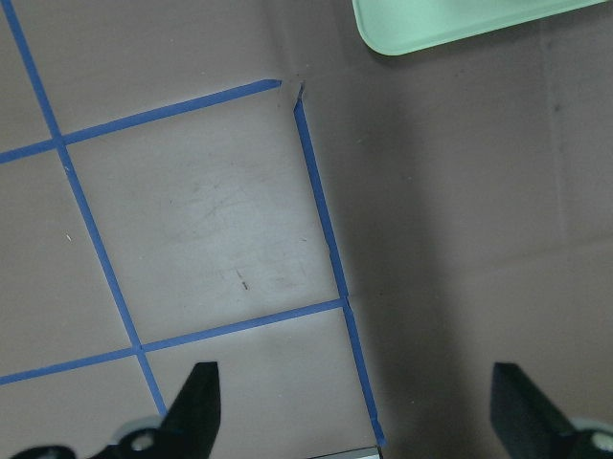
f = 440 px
the point at (457, 96) behind the point at (148, 432) (depth): 32.4 cm
depth at the point at (373, 204): 45.7 cm
front-most of the point at (250, 54), the point at (186, 422): the point at (186, 422)
